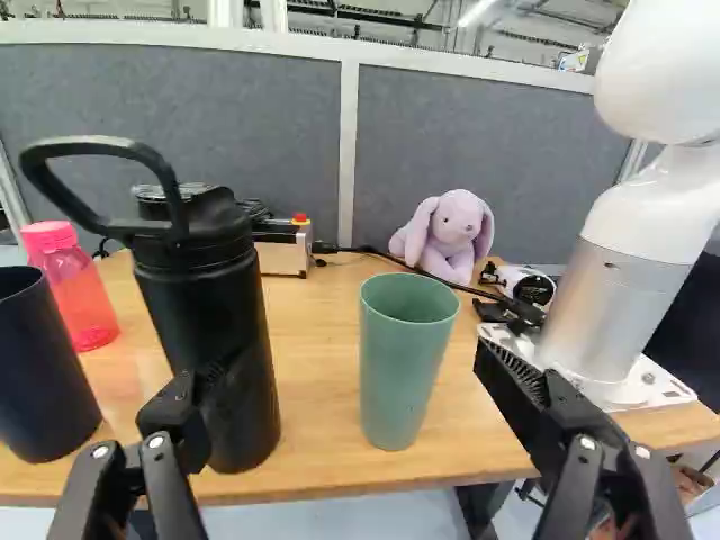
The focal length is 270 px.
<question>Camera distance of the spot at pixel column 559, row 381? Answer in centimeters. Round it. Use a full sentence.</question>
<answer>From the viewpoint of this photo, the spot at pixel column 559, row 381 is 12 cm away.</answer>
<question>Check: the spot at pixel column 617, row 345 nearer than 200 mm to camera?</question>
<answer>no</answer>
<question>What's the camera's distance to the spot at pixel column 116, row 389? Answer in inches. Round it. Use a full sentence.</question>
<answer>Along the camera's viewing axis, the spot at pixel column 116, row 389 is 12 in out.</answer>
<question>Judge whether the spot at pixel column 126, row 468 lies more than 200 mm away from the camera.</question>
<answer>no</answer>
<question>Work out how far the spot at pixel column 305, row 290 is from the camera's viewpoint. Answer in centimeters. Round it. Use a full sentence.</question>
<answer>In camera coordinates, the spot at pixel column 305, row 290 has a depth of 56 cm.</answer>
